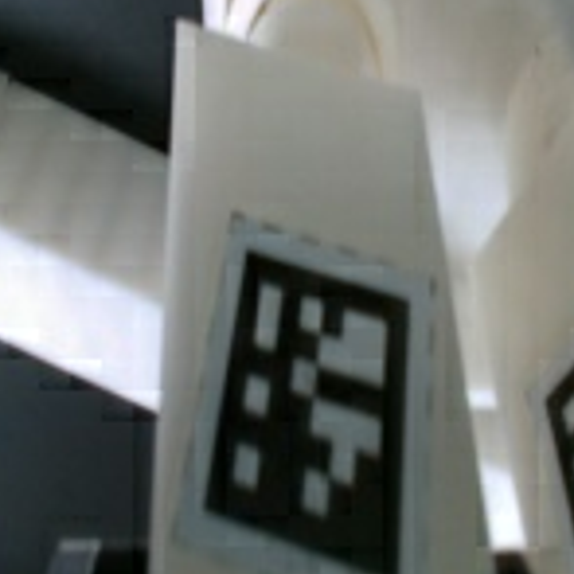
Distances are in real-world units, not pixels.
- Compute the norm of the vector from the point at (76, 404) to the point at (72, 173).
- 69 mm
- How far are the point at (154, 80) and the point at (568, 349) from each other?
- 97 mm
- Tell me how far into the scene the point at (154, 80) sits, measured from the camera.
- 149 mm
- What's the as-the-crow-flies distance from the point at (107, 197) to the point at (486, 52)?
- 85 mm
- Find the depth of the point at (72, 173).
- 143 mm
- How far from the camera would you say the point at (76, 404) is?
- 198 mm
